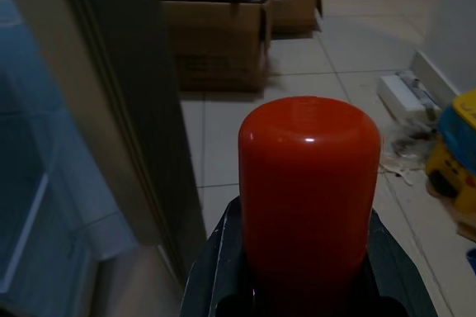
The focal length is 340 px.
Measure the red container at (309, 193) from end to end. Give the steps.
Real size ≈ 4.2 cm
Endpoints: (309, 96), (309, 300)
Apparent size = 300 − 96 = 204 px
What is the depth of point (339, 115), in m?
0.067
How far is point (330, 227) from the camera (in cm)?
6.1
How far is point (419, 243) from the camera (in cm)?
86.5
